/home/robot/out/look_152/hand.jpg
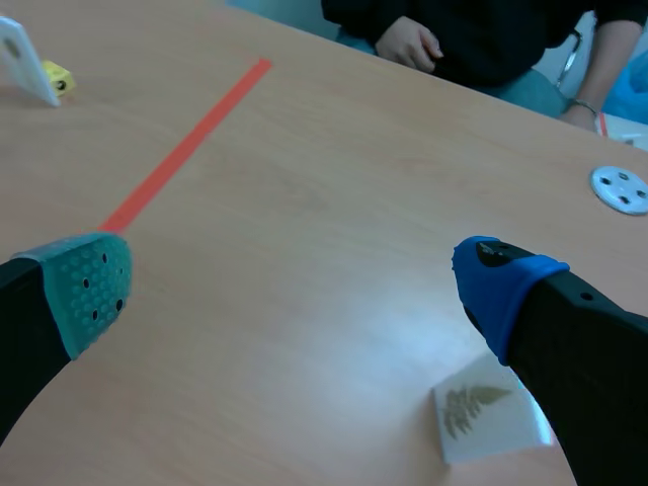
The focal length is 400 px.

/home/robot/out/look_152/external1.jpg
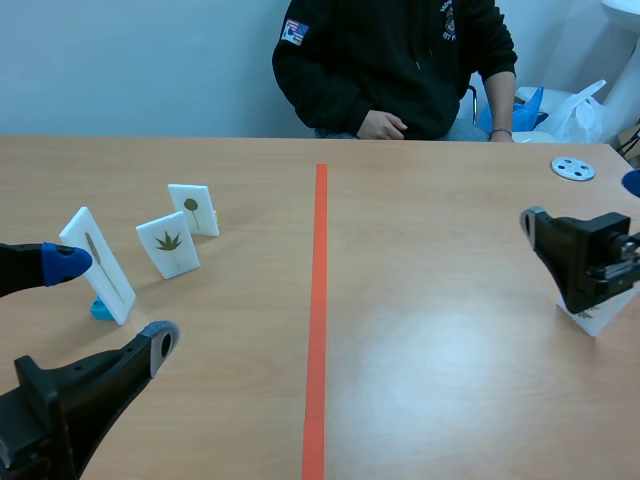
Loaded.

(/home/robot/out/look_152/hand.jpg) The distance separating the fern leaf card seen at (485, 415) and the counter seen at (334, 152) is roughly 306 mm.
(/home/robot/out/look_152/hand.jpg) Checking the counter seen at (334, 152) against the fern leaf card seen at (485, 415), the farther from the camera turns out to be the counter.
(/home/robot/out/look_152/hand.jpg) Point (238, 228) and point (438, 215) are 207 mm apart.
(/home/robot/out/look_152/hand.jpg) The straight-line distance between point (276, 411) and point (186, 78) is 403 mm.
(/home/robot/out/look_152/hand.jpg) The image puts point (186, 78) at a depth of 485 mm.
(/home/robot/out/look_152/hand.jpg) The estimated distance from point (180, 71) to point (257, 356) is 376 mm.
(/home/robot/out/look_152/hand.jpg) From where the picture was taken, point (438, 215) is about 419 mm away.
